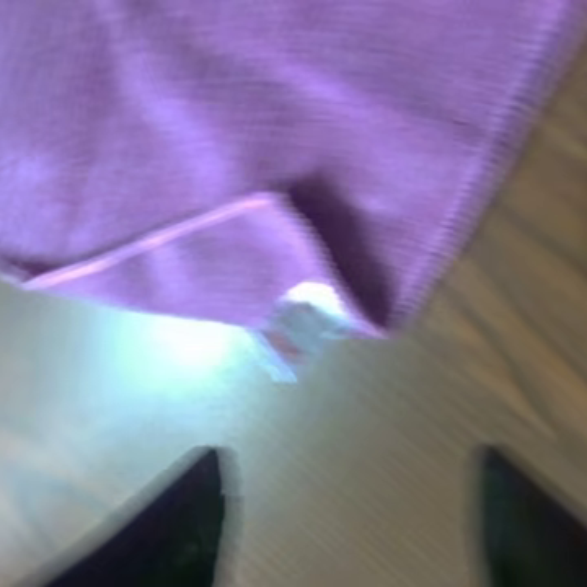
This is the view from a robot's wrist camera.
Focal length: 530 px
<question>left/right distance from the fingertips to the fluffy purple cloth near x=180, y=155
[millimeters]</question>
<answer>left by 63 mm</answer>
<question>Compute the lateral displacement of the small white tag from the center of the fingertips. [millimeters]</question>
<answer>left by 15 mm</answer>
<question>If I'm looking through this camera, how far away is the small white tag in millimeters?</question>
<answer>207 mm</answer>
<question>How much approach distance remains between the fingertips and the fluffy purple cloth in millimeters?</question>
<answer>131 mm</answer>
